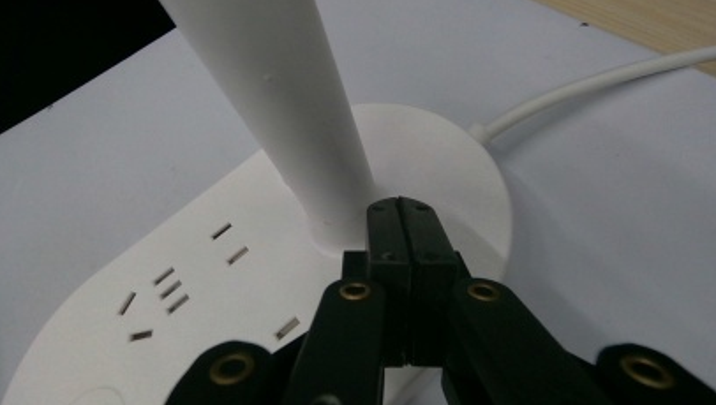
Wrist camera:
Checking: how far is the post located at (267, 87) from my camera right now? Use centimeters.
6.7
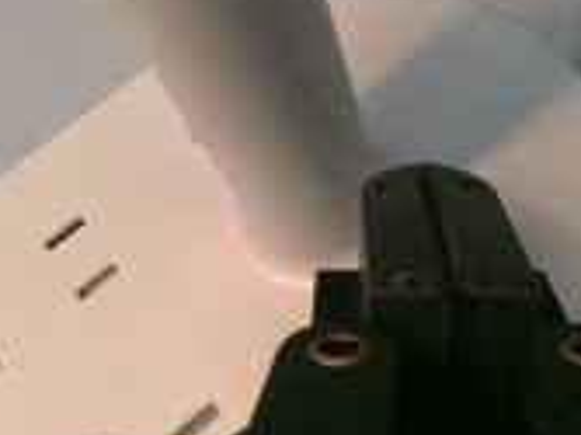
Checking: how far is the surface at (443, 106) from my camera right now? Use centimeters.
13.1
